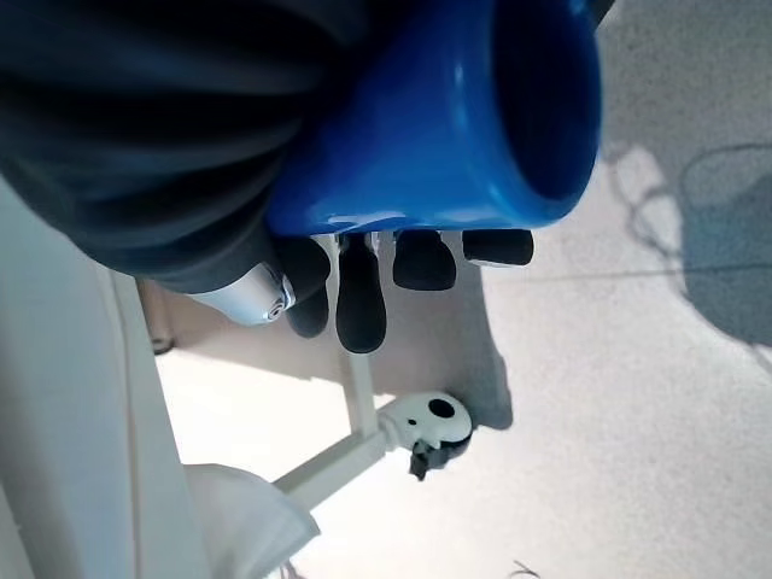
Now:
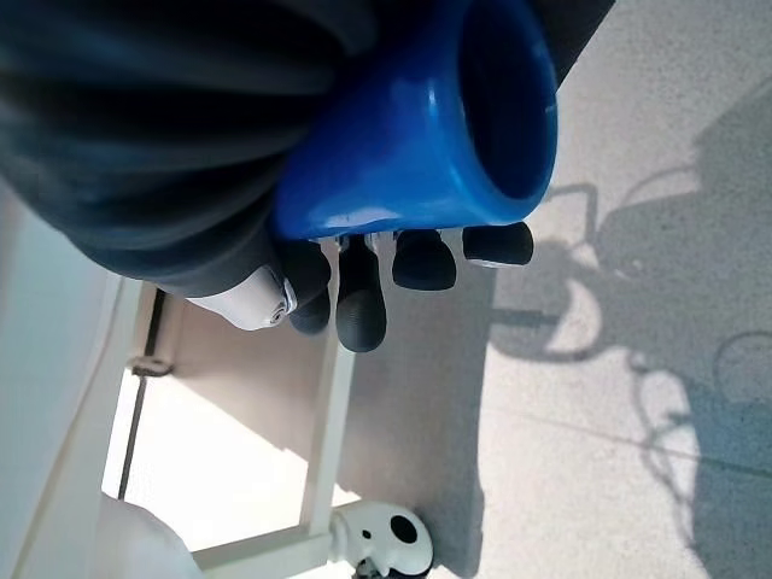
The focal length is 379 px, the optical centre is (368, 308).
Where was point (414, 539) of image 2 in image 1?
[452, 413]
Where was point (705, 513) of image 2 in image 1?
[704, 316]
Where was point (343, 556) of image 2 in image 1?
[398, 444]
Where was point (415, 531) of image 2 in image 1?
[451, 406]
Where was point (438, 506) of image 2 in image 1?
[465, 380]
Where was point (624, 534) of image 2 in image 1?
[634, 355]
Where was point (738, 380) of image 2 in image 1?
[722, 187]
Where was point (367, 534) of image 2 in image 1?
[412, 422]
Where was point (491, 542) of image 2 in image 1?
[519, 395]
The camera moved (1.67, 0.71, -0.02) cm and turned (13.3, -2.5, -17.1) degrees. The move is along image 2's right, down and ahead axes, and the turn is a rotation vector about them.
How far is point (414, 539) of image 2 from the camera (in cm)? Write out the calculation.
Match in image 1: (452, 413)
Lens distortion: small
Without the rotation = (452, 413) rotated by (-13.3, 2.5, 17.1) degrees = (426, 543)
Parallax in x = 426 − 414 = 12 px
Pixels from centre = 426 − 368 = 58 px
Depth = (focal length × move right − pixels from centre × move ahead) ÷ parallax = (379 × 1.67 − 58 × (-0.02)) ÷ 12 = (632.93 − (-1.16)) ÷ 12 = 634.09 ÷ 12 = 52.8 cm
